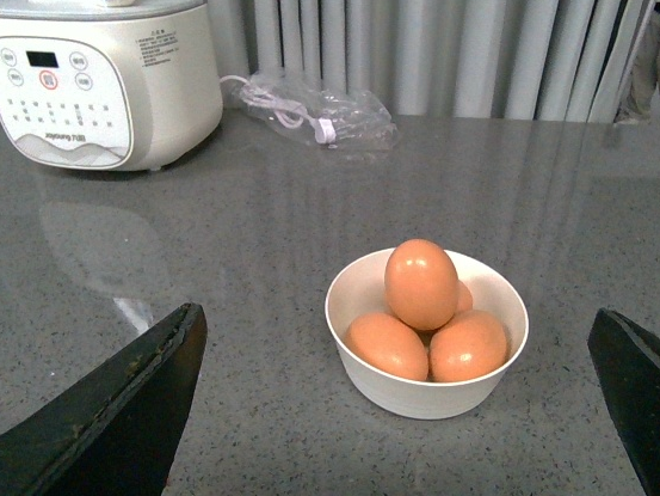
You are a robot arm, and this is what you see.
gripper approach offset of the small white bowl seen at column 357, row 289 (m) ... 0.171
end effector lateral offset to the small white bowl (m) ... 0.005 left
